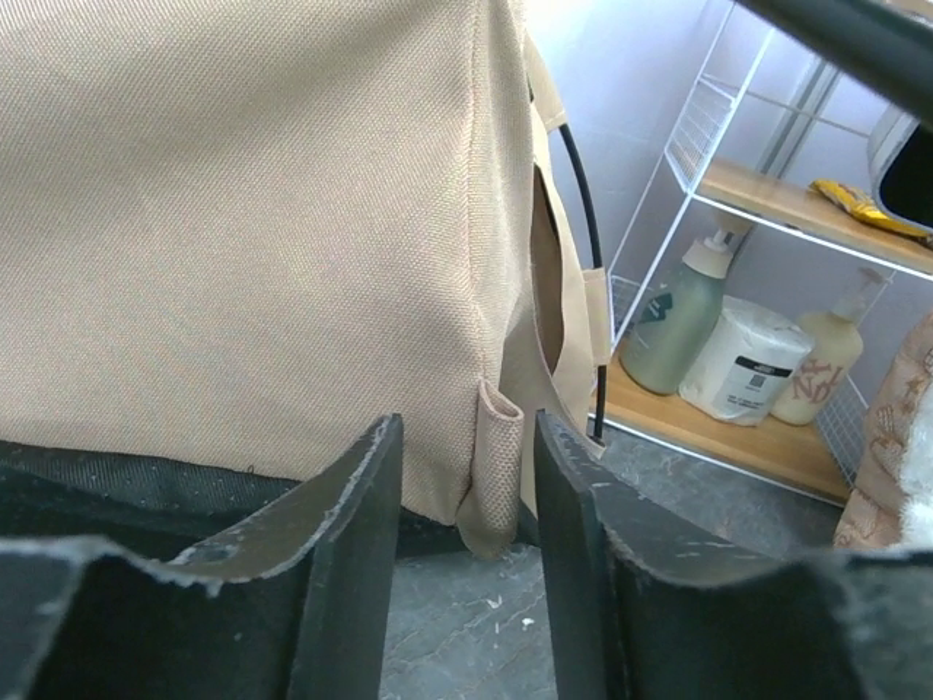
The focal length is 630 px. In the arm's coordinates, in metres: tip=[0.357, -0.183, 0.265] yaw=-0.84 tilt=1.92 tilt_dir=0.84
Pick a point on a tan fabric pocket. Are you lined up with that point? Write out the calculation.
Tan fabric pocket: pixel (490, 502)
Going straight down, the gripper lands at: (463, 447)
Offset right in the image ≈ 0.010 m
Offset up in the image ≈ -0.006 m
Image right, in the arm's axes = (cos(yaw), sin(yaw)) = (cos(-0.84), sin(-0.84)) = (0.667, -0.745)
Image up, in the arm's axes = (-sin(yaw), cos(yaw)) = (0.745, 0.667)
Move = offset right · image right + offset up · image up = 0.010 · (0.667, -0.745) + (-0.006) · (0.745, 0.667) = (0.002, -0.011) m
New position = tip + move = (0.357, -0.183) + (0.002, -0.011) = (0.359, -0.194) m
Length of the move = √(0.002² + (-0.011)²) = 0.011 m
Lined up (within 0.02 m)? 0.011 < 0.02, so yes
